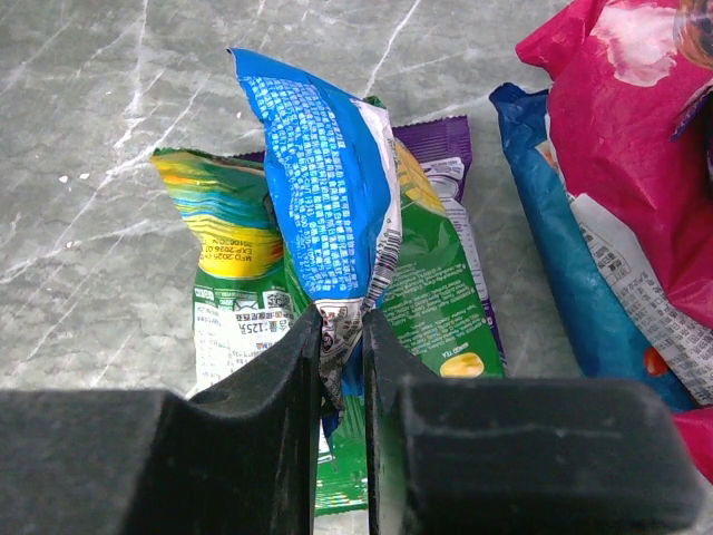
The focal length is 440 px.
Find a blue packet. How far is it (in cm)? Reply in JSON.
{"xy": [330, 158], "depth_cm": 12.4}
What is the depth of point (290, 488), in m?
0.067
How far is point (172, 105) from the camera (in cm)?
23.5
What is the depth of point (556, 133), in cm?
17.8
